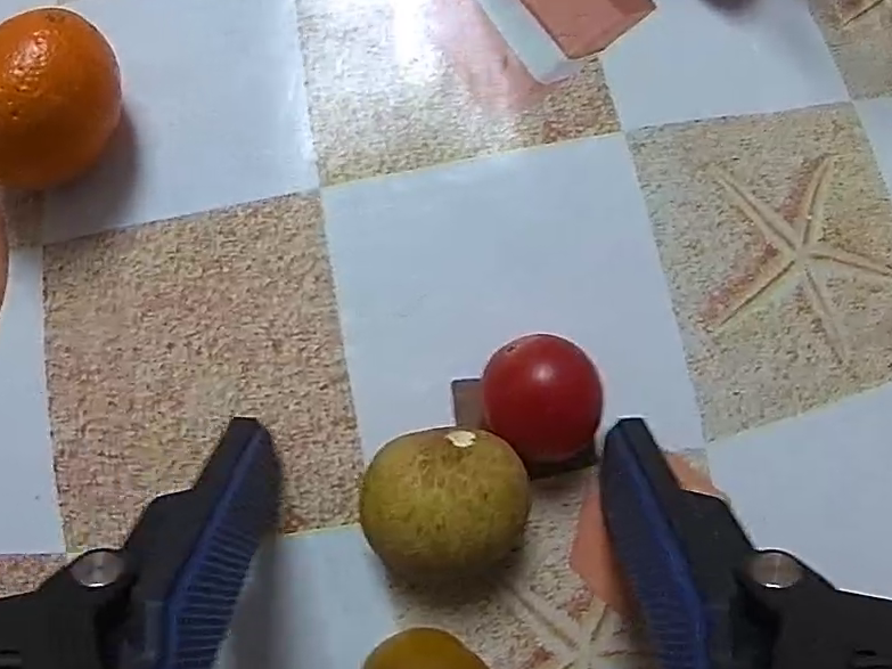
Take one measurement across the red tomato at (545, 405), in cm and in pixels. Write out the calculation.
Physical size ≈ 2.0 cm
Edges: (481, 405), (603, 405)
Apparent size = 603 - 481 = 122 px
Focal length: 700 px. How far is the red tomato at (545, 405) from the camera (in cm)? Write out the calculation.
Depth = focal length × physical size / apparent size = 700 × 2.0 / 122 = 11.5 cm
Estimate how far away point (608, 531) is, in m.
0.12
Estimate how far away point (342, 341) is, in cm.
13.0
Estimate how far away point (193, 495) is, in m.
0.09
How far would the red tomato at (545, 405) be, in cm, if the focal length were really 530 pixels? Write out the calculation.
Depth = focal length × physical size / apparent size = 530 × 2.0 / 122 = 8.7 cm
